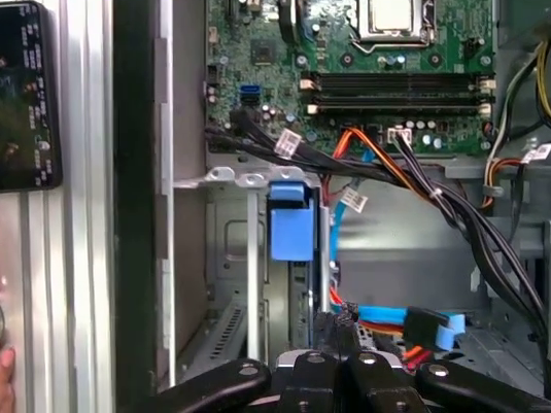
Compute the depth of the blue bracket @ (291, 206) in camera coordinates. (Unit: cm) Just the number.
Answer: 21.1
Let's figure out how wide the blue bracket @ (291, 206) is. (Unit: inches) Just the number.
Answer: 0.9
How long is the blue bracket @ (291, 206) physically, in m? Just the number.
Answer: 0.041
